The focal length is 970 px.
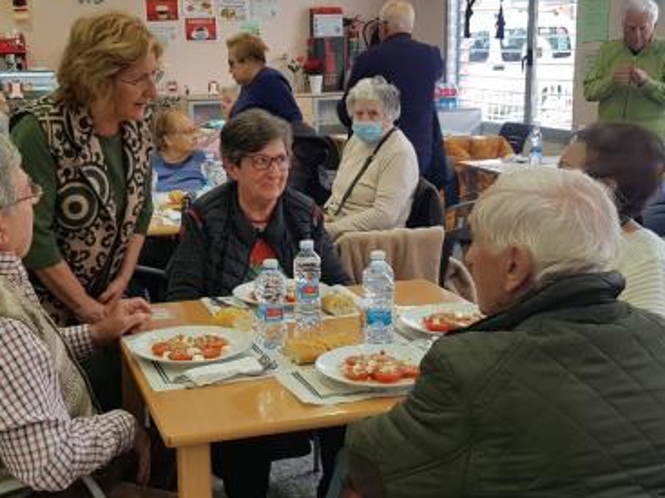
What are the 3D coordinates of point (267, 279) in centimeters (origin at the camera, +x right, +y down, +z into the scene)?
(-15, 7, 227)

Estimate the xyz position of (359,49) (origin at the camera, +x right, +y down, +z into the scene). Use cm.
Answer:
(24, -181, 885)

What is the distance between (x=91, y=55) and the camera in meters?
2.31

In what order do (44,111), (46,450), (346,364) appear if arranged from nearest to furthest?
(46,450)
(346,364)
(44,111)

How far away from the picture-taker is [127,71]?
2342 mm

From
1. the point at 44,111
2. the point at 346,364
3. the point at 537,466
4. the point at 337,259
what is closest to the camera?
the point at 537,466

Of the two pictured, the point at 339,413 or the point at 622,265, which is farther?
the point at 622,265

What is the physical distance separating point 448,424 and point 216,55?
754cm

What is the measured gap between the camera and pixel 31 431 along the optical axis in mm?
1601

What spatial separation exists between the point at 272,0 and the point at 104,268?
647 cm

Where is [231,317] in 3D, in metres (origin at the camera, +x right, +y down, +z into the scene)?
(-0.24, 0.17, 2.31)

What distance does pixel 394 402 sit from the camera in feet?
5.96

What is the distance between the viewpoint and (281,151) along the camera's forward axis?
2.70 meters

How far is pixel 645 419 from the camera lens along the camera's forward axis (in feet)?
4.38

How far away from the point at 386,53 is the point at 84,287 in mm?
2961

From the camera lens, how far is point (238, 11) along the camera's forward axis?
27.9 feet

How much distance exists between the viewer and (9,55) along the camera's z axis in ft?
25.4

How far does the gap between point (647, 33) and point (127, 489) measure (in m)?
4.36

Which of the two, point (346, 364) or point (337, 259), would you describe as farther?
point (337, 259)

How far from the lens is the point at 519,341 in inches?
51.7

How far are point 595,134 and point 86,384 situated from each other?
1.28 m

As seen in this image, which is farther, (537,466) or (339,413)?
(339,413)

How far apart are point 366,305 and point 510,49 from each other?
571 cm
